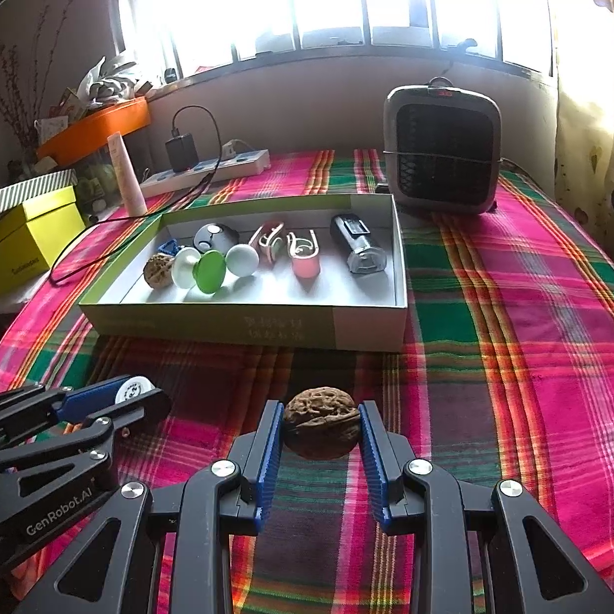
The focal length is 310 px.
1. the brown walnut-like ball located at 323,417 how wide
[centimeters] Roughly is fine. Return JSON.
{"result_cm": 3}
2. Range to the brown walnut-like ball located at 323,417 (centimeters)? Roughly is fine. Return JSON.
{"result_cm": 10}
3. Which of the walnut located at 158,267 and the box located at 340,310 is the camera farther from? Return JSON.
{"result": "walnut"}
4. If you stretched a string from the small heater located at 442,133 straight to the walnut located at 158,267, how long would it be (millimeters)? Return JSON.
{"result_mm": 280}
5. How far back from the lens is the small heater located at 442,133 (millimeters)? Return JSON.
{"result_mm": 221}
